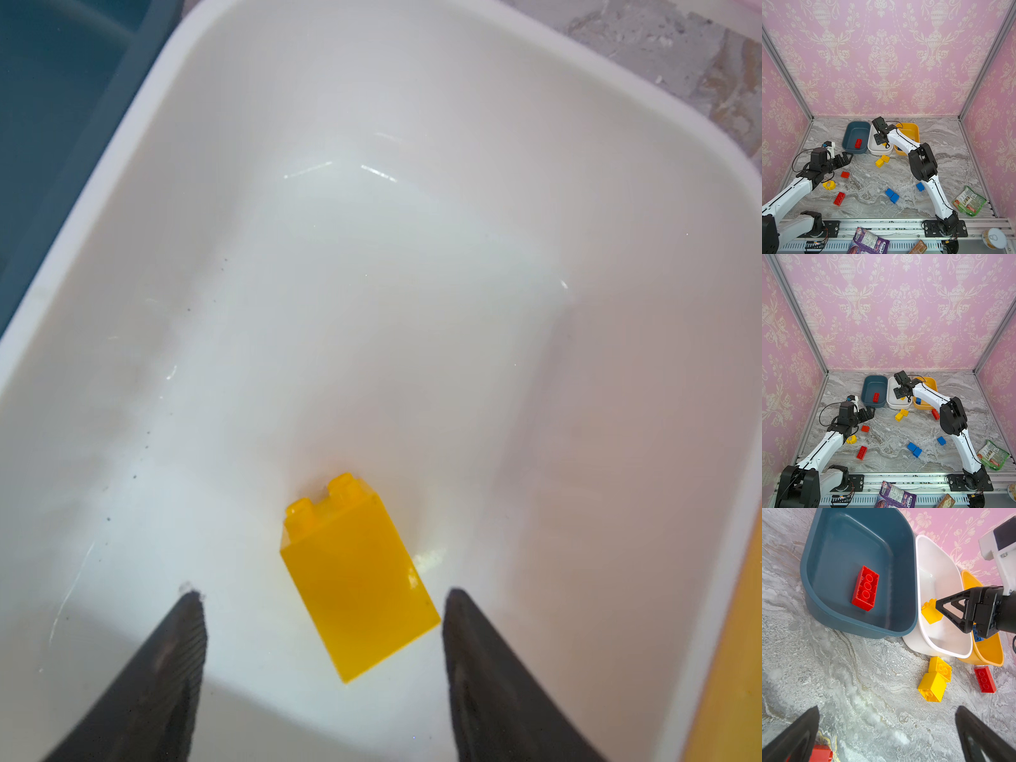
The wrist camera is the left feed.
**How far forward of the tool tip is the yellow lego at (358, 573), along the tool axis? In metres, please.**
0.021

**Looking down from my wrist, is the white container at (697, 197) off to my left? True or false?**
False

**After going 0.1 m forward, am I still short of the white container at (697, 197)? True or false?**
False

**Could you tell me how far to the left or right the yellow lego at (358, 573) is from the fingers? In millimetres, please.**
right by 11

